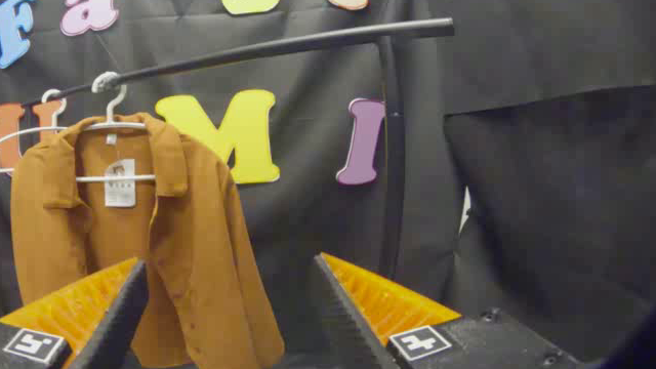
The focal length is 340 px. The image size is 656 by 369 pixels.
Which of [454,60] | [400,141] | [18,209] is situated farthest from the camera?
[454,60]

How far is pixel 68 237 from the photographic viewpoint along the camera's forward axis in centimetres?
40.4

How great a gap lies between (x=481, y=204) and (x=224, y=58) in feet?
3.291

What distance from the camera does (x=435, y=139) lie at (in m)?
1.173

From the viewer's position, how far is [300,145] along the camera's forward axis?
3.246ft

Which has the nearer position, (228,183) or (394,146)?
(394,146)

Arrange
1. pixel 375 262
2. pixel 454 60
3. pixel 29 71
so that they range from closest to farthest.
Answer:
pixel 29 71
pixel 454 60
pixel 375 262

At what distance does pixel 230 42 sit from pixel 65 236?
2.538 feet

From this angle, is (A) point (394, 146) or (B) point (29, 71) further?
(B) point (29, 71)

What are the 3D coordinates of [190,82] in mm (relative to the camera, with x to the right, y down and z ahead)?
(-389, -332, 839)

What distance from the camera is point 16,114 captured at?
662mm

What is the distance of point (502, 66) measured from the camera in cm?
86.4

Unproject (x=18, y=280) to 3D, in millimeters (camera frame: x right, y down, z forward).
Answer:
(-494, 225, 354)

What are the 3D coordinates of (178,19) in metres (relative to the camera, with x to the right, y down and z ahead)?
(-0.425, -0.564, 0.796)

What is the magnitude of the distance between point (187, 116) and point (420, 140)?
2.635 feet

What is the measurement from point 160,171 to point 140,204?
0.089m

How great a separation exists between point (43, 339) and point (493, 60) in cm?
114.6

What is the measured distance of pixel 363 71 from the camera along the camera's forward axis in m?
1.047

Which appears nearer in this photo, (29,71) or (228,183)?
(228,183)

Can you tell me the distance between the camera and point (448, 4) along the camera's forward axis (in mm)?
1007

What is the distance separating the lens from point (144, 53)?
2.543ft

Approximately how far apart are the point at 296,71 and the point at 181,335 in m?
0.872

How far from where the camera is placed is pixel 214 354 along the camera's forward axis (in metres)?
0.506
